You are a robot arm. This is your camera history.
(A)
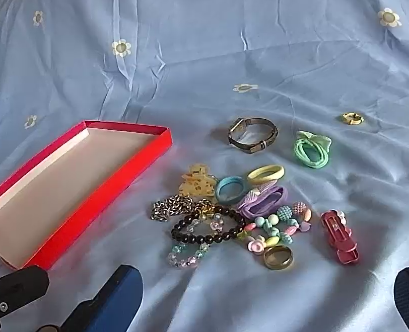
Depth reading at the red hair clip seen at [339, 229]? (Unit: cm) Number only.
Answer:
22.5
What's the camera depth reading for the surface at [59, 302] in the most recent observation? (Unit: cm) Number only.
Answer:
23.9
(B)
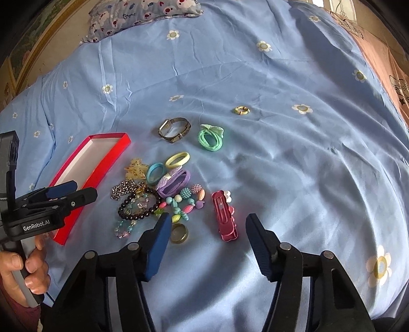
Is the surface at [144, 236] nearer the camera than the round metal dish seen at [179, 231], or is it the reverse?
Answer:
surface at [144, 236]
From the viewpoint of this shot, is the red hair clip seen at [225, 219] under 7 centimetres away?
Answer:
no
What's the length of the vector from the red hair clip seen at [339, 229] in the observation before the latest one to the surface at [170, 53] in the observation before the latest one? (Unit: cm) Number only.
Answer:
56.1
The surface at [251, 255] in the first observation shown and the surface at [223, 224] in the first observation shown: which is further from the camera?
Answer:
surface at [223, 224] in the first observation shown
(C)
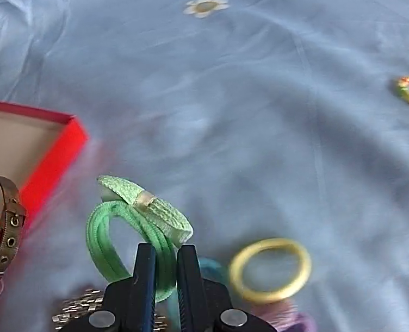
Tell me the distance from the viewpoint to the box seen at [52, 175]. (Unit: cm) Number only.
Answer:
23.4
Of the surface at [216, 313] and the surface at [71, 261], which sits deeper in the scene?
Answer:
surface at [71, 261]
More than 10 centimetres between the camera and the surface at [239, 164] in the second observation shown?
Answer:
yes
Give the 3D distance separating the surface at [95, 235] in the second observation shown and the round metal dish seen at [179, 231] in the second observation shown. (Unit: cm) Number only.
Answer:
13.7
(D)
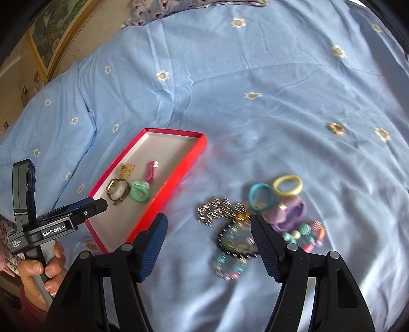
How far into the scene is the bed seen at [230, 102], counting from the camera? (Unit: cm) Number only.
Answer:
36.5
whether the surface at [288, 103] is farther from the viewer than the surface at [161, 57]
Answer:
no
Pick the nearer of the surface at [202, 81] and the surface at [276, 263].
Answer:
surface at [276, 263]
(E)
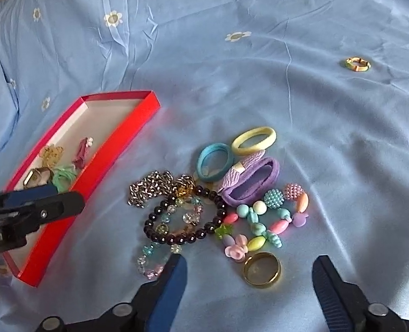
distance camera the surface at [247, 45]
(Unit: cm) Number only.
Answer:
36.1
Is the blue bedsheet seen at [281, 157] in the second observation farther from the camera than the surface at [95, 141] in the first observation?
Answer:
no
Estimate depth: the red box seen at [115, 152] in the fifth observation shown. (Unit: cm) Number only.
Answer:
30.0
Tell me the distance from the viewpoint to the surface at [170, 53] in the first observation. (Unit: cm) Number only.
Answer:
66.0
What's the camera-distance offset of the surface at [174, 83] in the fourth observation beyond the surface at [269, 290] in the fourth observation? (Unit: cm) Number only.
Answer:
34.2
